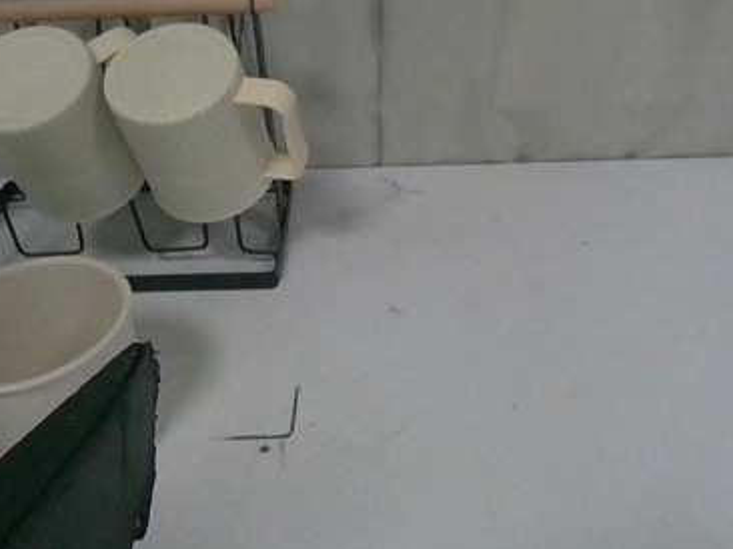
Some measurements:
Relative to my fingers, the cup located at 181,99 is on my left.
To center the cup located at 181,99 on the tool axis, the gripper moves 0.116 meters left and 0.109 meters down.
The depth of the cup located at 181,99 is 0.419 meters.
